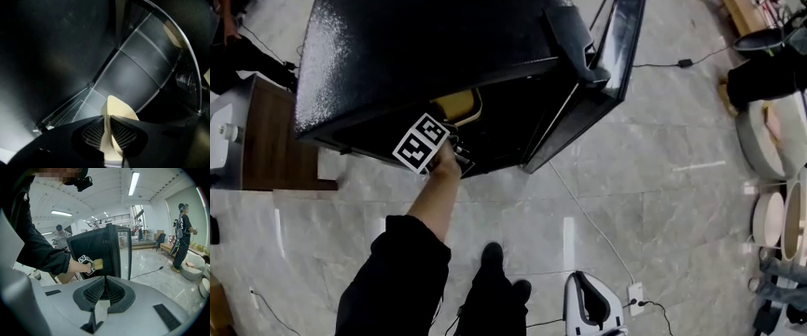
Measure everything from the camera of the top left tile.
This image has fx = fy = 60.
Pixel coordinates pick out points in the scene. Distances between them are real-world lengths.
**Question:** Find the distance between pixel (126, 131) and pixel (89, 124). No need to be exact. Tell me briefly.
**Answer:** 0.05 m

**Question:** Distance of pixel (89, 124) from the lens? No need to be exact. Tell me briefly.
**Answer:** Somewhere near 0.07 m.

**Question:** Let me know the depth of pixel (130, 123). No need to be exact. Tell me briefly.
**Answer:** Roughly 0.06 m.

**Question:** How far does pixel (126, 131) lie from the point of view of this shot? No need to be exact. Tell me briefly.
**Answer:** 0.07 m from the camera.

